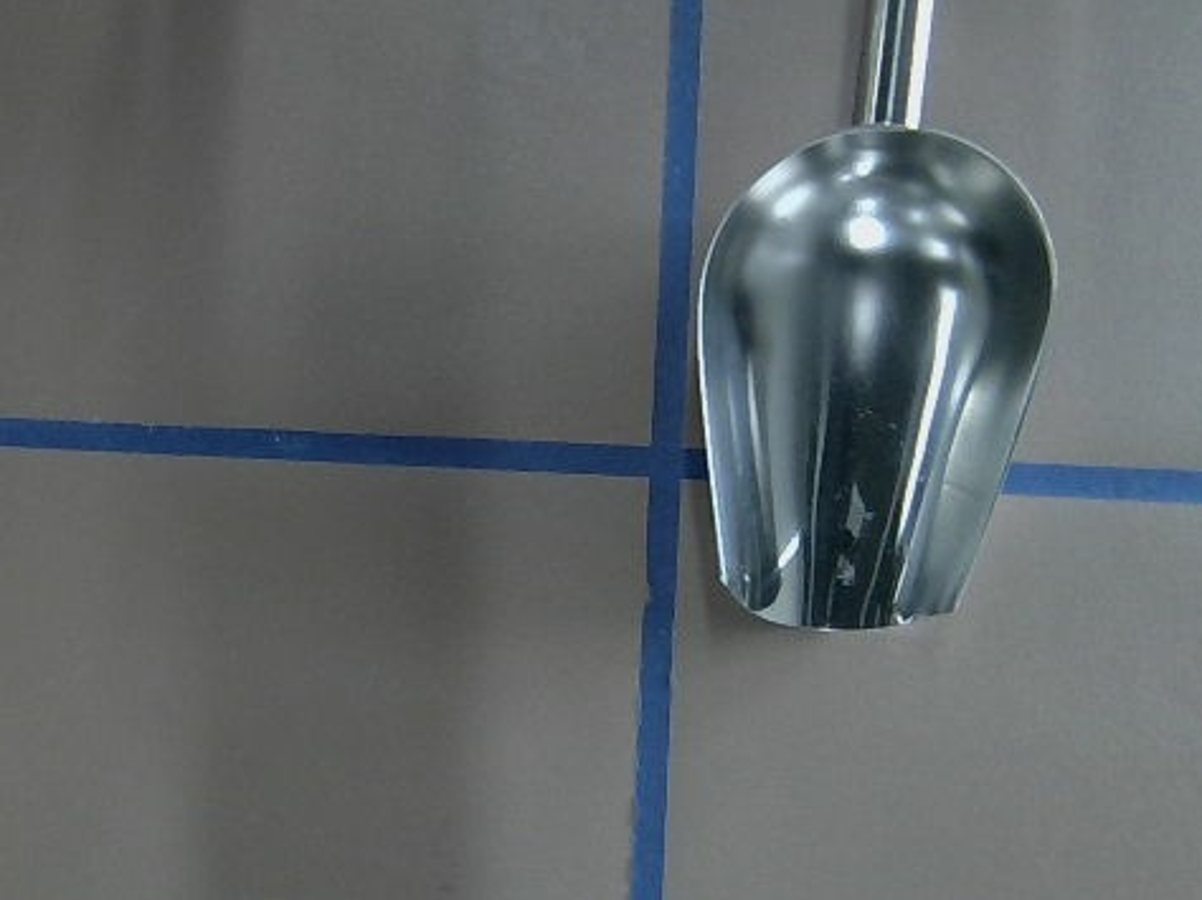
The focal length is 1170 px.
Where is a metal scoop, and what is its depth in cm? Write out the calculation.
Pixel: (873, 302)
Edges: (733, 206), (1051, 285)
Span in pixels = sqrt((1051 - 733)^2 + (285 - 206)^2) = 328 px
Real span ≈ 9.0 cm
Depth = focal length * real span / span in pixels = 1170 * 9.0 / 328 = 32.1 cm
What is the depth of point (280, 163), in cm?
39.4
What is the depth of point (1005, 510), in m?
0.36
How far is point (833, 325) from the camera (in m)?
0.34
